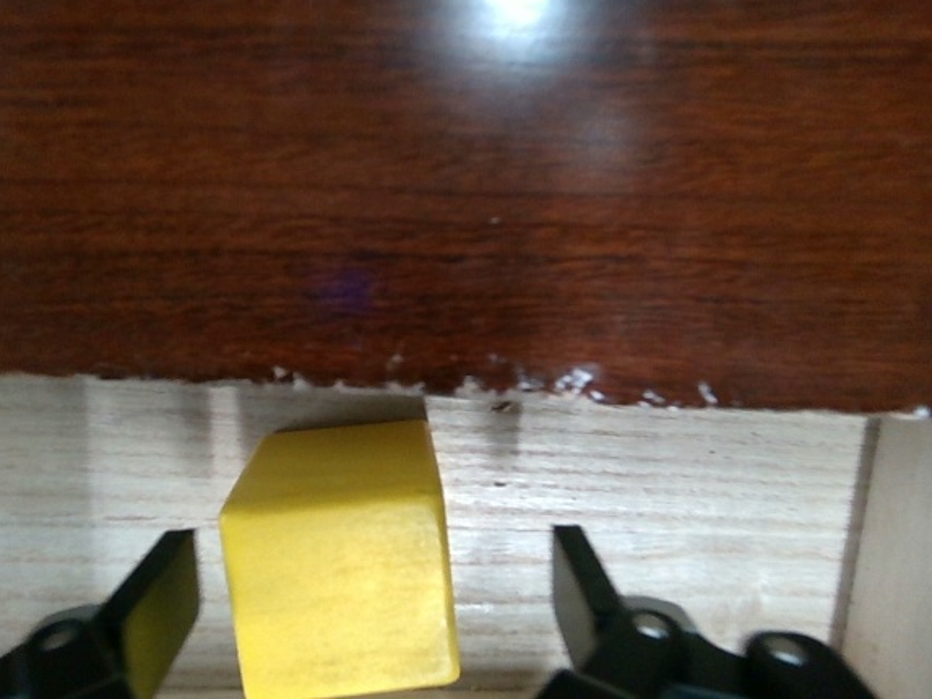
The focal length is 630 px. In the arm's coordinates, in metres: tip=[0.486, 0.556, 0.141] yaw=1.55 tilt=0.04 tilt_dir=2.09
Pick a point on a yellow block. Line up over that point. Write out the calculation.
Yellow block: at (335, 540)
Going straight down, the gripper lands at: (375, 540)
Offset right in the picture ≈ -0.007 m
Offset up in the picture ≈ 0.015 m
Picture right, in the arm's axes = (cos(yaw), sin(yaw)) = (cos(1.55), sin(1.55)) = (0.021, 1.000)
Picture up, in the arm's axes = (-sin(yaw), cos(yaw)) = (-1.000, 0.021)
Move = offset right * picture right + offset up * picture up = -0.007 * (0.021, 1.000) + 0.015 * (-1.000, 0.021) = (-0.015, -0.007) m
New position = tip + move = (0.486, 0.556) + (-0.015, -0.007) = (0.471, 0.549) m
Distance to move = sqrt((-0.015)^2 + (-0.007)^2) = 0.017 m
Lined up to begin with (within 0.02 m)? 0.017 < 0.02, so yes
